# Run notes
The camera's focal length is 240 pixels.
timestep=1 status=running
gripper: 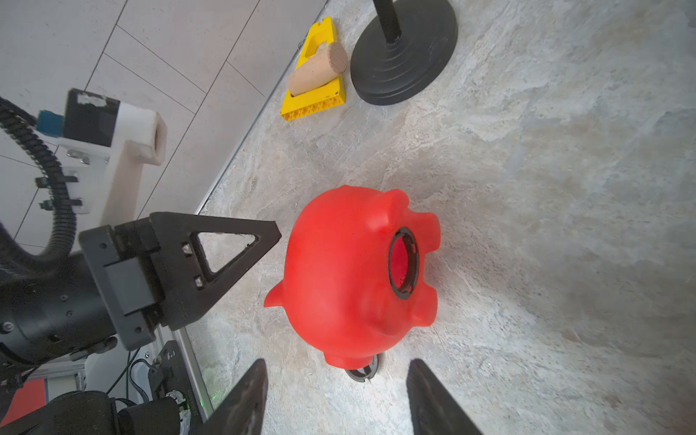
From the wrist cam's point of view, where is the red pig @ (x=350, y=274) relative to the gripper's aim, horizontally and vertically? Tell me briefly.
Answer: 6 millimetres right and 7 millimetres up, roughly.
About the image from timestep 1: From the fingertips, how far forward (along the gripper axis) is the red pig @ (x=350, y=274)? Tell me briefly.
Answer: About 48 millimetres.
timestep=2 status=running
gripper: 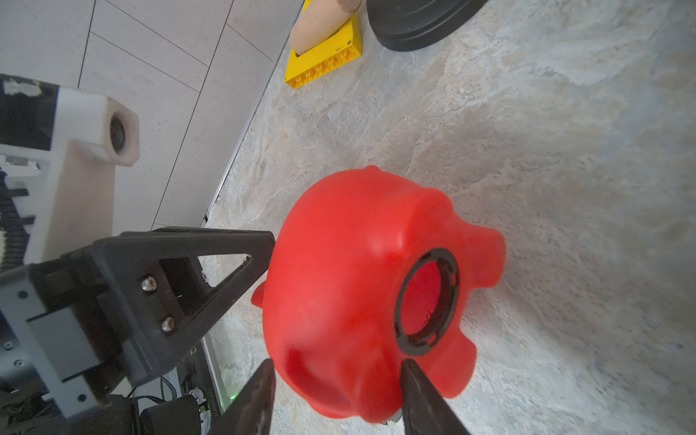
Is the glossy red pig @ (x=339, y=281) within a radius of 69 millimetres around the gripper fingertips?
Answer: Yes.
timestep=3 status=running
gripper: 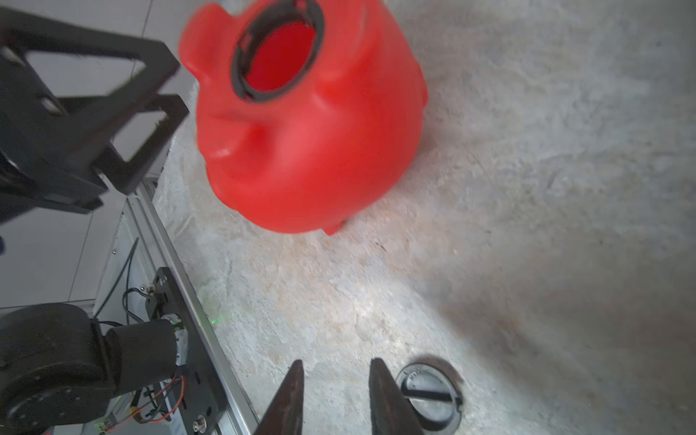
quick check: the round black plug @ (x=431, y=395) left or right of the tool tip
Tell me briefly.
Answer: Confirmed: right.
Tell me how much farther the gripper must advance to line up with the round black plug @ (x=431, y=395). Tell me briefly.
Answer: Around 24 millimetres forward.
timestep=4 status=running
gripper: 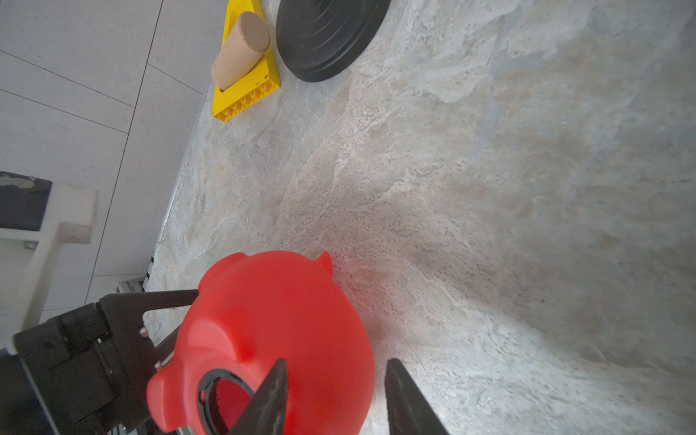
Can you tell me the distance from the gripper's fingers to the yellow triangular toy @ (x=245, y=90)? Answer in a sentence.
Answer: It measures 272 millimetres.
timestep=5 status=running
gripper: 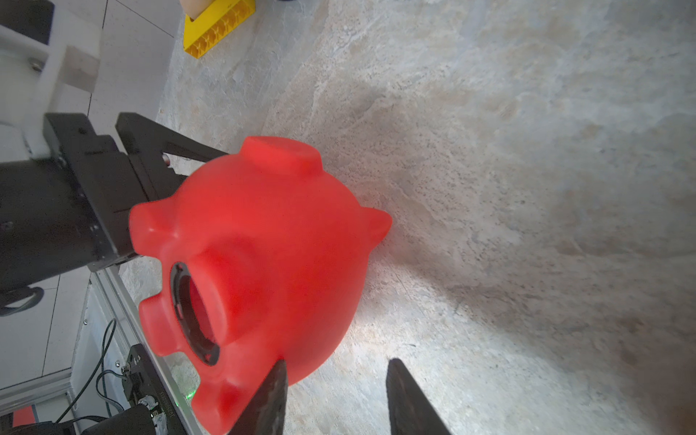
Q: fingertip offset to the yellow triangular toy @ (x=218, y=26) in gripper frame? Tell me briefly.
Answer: 121 millimetres left, 150 millimetres up and 240 millimetres forward, gripper frame.
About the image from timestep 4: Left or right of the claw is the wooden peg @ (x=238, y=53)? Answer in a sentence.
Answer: I'd say left.
